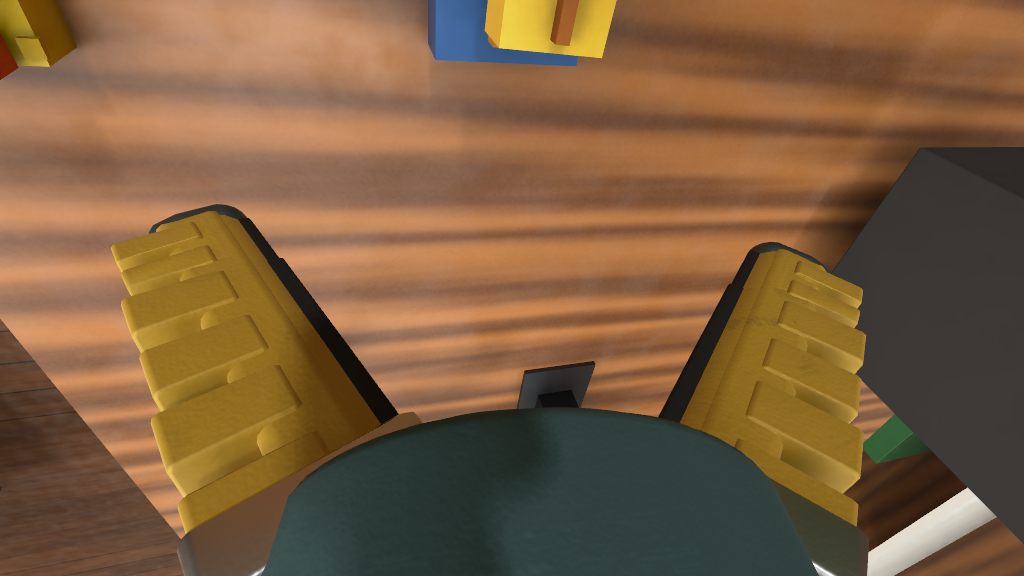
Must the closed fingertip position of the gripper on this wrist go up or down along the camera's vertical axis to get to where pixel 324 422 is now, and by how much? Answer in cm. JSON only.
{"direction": "down", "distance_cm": 2.1}

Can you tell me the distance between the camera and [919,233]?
361 millimetres

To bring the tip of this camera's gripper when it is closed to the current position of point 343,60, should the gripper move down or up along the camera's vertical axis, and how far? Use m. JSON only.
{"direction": "up", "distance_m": 0.124}

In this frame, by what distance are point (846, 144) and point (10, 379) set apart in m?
2.123

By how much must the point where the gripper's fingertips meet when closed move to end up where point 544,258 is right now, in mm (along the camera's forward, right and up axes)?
(282, 29, 22)

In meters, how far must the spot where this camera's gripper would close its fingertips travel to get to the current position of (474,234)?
0.252

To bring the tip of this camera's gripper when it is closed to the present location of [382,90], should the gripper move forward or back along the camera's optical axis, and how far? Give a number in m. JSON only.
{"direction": "forward", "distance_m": 0.162}

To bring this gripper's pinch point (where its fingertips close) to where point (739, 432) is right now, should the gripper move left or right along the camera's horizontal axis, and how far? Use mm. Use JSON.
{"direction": "right", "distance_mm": 34}

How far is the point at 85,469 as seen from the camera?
177.9 cm

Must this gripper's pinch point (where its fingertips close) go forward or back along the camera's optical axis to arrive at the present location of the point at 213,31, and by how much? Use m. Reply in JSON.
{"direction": "forward", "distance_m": 0.123}

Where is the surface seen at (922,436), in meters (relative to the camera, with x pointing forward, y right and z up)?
(0.370, 0.321, -0.116)

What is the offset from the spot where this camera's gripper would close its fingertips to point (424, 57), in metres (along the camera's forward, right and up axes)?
(0.156, -0.049, 0.130)

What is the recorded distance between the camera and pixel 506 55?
0.256 meters

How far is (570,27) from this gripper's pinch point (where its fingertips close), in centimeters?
12.3

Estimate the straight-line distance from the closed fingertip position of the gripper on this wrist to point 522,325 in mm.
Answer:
334

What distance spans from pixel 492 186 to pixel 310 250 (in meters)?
0.138

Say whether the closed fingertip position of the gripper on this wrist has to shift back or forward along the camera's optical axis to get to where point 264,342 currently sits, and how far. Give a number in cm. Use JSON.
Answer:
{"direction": "back", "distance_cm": 4.7}

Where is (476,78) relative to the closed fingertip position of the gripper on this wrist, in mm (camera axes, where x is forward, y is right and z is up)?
(171, -20, 125)

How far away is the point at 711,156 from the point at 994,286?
20.4cm

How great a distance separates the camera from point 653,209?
0.396 m
